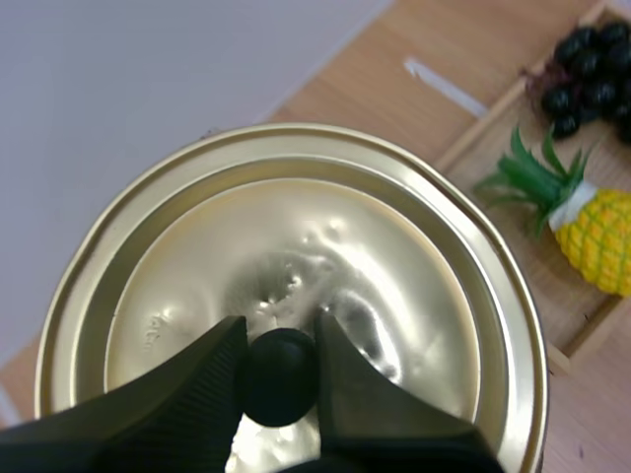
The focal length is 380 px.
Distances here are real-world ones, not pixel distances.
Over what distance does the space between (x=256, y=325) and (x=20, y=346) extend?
287 millimetres

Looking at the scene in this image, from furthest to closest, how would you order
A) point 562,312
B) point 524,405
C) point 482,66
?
point 482,66 > point 562,312 > point 524,405

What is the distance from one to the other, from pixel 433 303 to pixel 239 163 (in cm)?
9.6

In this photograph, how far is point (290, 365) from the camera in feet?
0.381

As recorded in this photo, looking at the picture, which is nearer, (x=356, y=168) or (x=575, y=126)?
(x=356, y=168)

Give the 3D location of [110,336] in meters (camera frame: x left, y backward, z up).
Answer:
(0.084, -0.152, -0.041)

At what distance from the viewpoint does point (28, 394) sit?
1.006ft

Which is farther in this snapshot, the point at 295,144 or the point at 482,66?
the point at 482,66

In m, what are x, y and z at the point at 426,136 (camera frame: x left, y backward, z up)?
(-0.088, -0.324, 0.083)

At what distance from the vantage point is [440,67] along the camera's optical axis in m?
0.341

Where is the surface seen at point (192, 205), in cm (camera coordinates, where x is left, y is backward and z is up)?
(5.4, -15.8, 1.2)

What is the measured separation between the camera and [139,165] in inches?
13.80

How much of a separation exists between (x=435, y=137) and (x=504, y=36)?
11.9cm

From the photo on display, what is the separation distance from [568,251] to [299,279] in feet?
0.627

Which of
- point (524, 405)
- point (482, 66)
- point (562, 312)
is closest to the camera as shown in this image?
point (524, 405)

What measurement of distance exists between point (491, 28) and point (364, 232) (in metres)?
0.301

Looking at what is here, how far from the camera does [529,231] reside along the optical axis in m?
0.282

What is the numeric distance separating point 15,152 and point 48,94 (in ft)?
0.224

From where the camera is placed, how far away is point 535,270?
0.274 m

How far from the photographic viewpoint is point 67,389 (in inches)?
5.56

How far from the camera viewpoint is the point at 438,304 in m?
0.149

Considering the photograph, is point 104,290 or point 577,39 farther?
point 577,39

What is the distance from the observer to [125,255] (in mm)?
153
